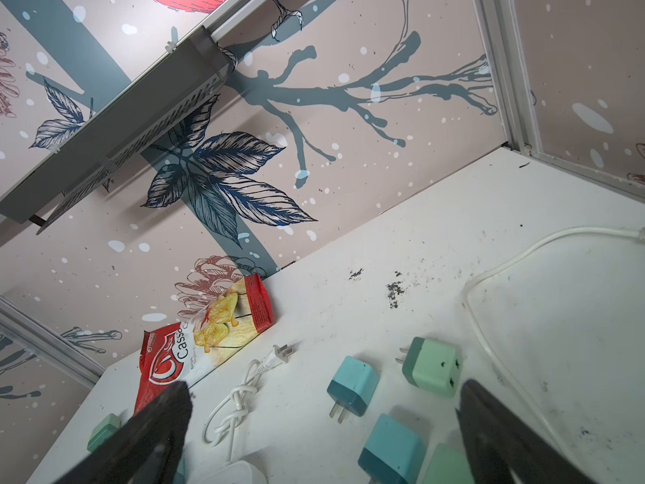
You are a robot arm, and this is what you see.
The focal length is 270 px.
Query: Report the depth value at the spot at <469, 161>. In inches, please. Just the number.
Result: 22.0
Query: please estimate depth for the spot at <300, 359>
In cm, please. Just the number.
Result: 39.8
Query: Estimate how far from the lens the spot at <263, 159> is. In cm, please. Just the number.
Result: 55.9
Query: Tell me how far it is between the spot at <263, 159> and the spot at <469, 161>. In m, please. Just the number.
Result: 0.427
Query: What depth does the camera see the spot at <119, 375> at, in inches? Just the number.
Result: 27.4
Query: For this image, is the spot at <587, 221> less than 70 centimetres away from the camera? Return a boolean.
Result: true
